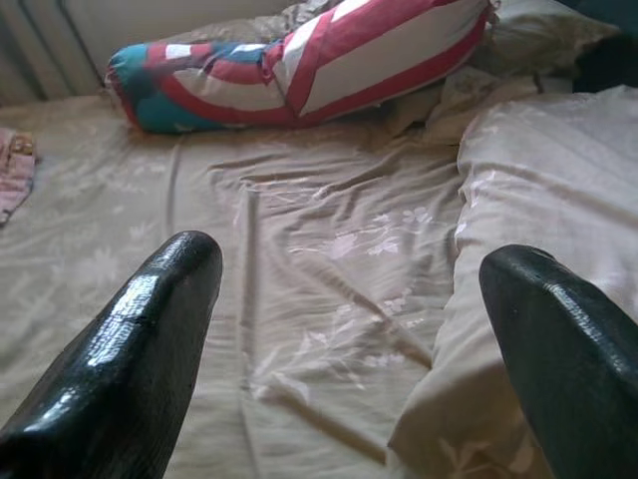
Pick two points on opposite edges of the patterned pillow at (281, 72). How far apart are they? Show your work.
True size ≈ 79.1 cm
Opposite edges: (123, 106), (482, 29)
Size in the image = √((482 - 123)² + (106 - 29)²) = 367 px
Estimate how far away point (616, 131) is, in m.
0.540
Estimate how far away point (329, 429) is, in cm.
37.7
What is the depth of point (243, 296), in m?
0.530
